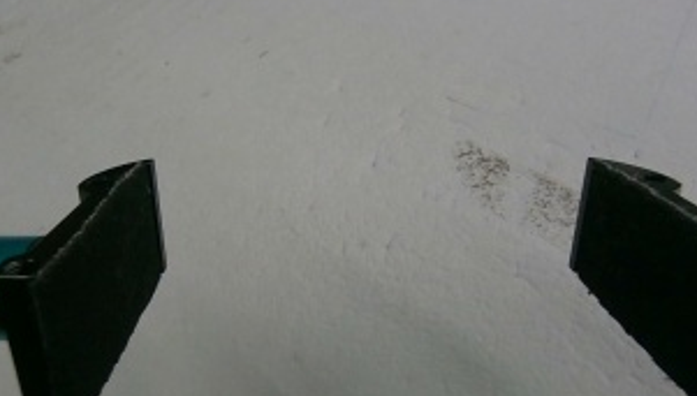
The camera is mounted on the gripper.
depth of the surface at x=72, y=223:
72mm.
depth of the surface at x=675, y=19:
213mm.
depth of the surface at x=302, y=292:
148mm.
depth of the surface at x=133, y=35:
234mm.
depth of the surface at x=15, y=207:
173mm.
depth of the surface at x=538, y=360:
134mm.
depth at the surface at x=688, y=255:
75mm.
